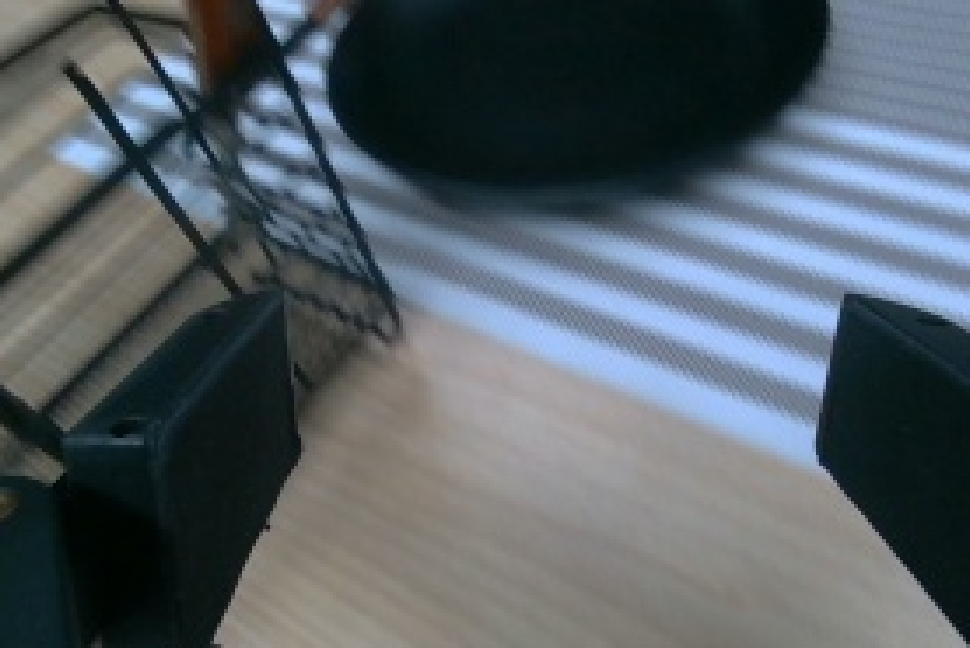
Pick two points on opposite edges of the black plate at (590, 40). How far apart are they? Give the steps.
Real size ≈ 20.7 cm
Edge pixels: (332, 81), (829, 23)
Size in the image = √((829 − 332)² + (81 − 23)²) = 500 px
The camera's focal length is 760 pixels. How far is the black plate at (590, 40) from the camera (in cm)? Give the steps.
Depth = focal length × real size / size in the image = 760 × 20.7 / 500 = 31.5 cm
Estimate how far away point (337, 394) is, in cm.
26.7
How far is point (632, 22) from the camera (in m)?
0.35
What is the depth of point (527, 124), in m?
0.32
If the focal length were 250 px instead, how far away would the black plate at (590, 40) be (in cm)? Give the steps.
Depth = focal length × real size / size in the image = 250 × 20.7 / 500 = 10.3 cm
